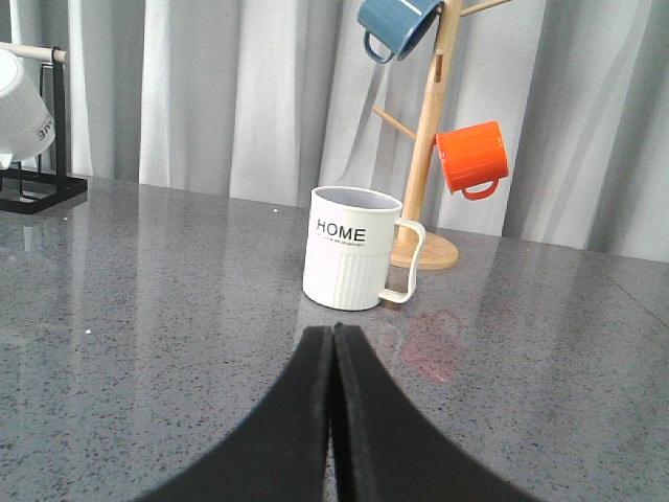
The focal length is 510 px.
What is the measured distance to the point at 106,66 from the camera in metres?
0.75

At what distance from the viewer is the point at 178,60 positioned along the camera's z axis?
28.54 inches

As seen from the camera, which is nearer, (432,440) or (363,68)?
(432,440)

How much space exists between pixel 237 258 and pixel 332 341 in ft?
1.50

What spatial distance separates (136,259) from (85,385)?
0.21m

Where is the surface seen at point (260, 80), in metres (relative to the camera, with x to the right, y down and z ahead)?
(-0.098, -0.222, 0.723)

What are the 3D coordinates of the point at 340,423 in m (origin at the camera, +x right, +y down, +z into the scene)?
(0.002, 0.033, 0.094)

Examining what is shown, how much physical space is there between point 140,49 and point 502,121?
52.9cm

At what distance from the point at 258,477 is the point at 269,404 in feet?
0.07

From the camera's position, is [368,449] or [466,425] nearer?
[368,449]

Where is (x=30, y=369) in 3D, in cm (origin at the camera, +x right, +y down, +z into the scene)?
(-19.0, 8.3, 32.9)

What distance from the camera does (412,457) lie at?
0.07m

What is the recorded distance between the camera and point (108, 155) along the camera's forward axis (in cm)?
79.3

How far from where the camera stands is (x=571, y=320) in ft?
1.67

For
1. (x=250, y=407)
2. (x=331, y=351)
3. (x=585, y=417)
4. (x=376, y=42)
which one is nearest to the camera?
(x=331, y=351)

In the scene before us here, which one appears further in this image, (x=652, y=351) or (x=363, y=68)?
(x=363, y=68)

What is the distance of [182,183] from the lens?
790mm

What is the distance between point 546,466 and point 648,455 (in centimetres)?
7.7

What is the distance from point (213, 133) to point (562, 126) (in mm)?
500

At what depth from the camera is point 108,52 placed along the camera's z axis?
0.75m

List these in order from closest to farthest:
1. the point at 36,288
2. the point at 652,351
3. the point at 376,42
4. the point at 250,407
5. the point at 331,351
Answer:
the point at 331,351 → the point at 250,407 → the point at 36,288 → the point at 652,351 → the point at 376,42

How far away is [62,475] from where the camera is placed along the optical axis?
254 mm

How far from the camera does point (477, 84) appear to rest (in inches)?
27.46
